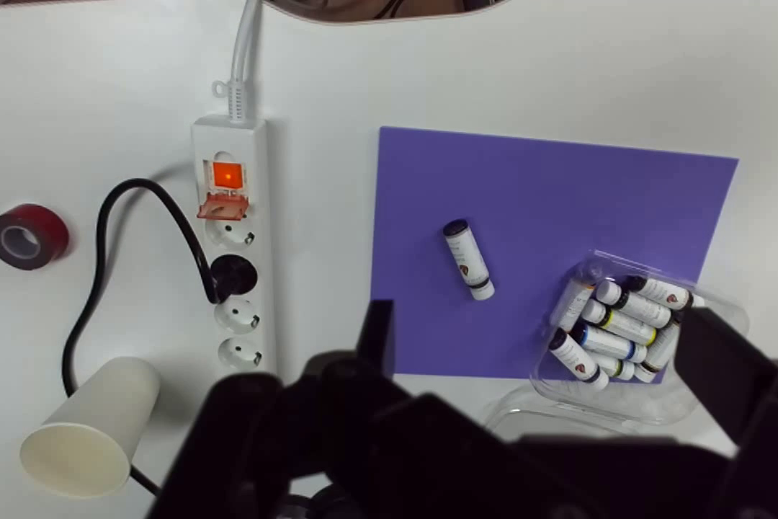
open gripper how much for the paper cup?
a) 41 mm
b) 85 mm
c) 19 mm
d) 9 mm
Answer:
b
From the camera, how far is the white power strip?
a) 1341 mm
b) 2307 mm
c) 453 mm
d) 780 mm
Answer:
c
How far off is the paper cup from whoever took this picture?
a) 477 mm
b) 669 mm
Answer:
a
